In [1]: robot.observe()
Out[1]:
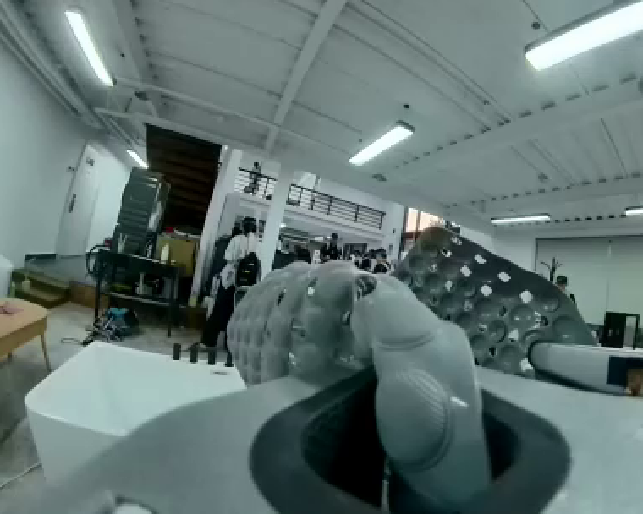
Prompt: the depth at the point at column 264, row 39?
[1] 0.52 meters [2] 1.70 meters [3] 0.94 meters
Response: [2]

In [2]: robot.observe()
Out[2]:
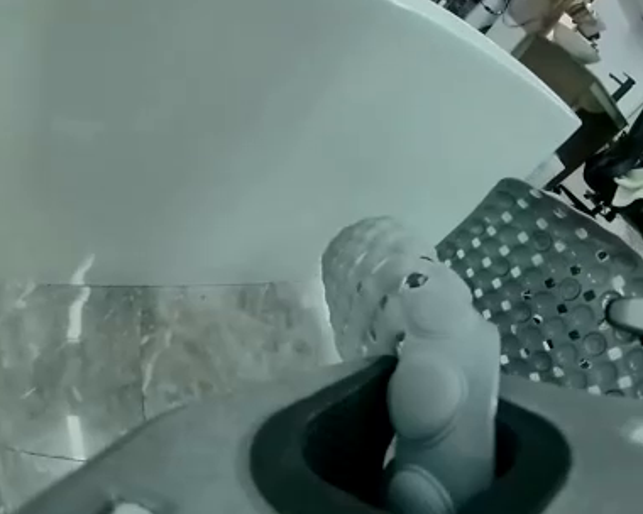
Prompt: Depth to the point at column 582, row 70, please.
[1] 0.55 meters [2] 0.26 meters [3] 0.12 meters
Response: [1]

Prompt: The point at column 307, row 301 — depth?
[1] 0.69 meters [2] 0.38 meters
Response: [2]

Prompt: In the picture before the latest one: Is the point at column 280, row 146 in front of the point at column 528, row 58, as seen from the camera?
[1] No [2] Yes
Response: [1]

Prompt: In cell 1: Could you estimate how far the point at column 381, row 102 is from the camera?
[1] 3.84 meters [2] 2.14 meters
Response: [2]

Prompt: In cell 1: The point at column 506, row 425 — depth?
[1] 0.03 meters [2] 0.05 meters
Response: [2]

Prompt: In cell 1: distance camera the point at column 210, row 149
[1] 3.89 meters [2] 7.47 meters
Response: [1]

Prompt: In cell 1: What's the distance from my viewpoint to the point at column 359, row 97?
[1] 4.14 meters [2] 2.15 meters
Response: [2]

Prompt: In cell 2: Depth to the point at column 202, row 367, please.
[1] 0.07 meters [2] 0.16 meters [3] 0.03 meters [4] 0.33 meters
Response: [4]

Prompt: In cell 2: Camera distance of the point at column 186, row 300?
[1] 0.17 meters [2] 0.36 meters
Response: [2]

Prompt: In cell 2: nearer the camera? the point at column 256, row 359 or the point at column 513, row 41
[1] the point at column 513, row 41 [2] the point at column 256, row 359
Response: [2]

